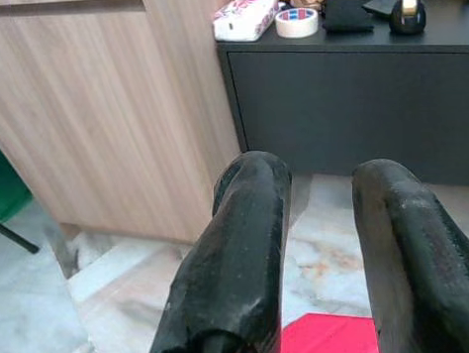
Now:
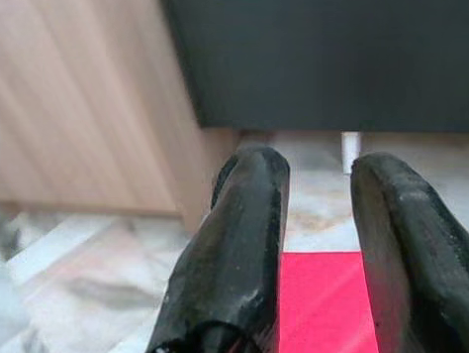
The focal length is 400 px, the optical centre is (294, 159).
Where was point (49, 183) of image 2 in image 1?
[110, 212]
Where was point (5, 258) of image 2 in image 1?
[67, 276]
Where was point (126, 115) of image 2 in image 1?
[184, 160]
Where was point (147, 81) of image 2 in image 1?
[205, 131]
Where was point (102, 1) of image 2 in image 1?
[173, 66]
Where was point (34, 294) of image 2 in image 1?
[91, 312]
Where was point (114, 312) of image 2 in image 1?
hidden
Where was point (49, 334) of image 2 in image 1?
[104, 351]
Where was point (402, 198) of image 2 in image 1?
on the gripper
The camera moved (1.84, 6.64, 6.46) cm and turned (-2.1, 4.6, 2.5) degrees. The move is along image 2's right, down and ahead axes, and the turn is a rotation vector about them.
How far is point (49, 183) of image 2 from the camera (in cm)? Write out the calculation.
Same point in image 1: (110, 212)
Lens distortion: small
With the camera's turn undone = (110, 212) rotated by (2.1, -4.6, -2.5) degrees = (73, 208)
Shift in y = 208 - 183 = 25 px
Pixels from centre = 208 - 159 = 49 px
Depth = (focal length * move down - pixels from centre * move ahead) / shift = (400 * 6.64 - 49 * 6.46) / 25 = (2656 - 316.54) / 25 = 2339.46 / 25 = 93.6 cm
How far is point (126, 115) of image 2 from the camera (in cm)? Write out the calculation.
Same point in image 1: (184, 160)
Lens distortion: small
With the camera's turn undone = (184, 160) rotated by (2.1, -4.6, -2.5) degrees = (148, 151)
Shift in y = 151 - 115 = 36 px
Pixels from centre = 151 - 159 = -8 px
Depth = (focal length * move down - pixels from centre * move ahead) / shift = (400 * 6.64 - (-8) * 6.46) / 36 = (2656 - (-51.68)) / 36 = 2707.68 / 36 = 75.2 cm
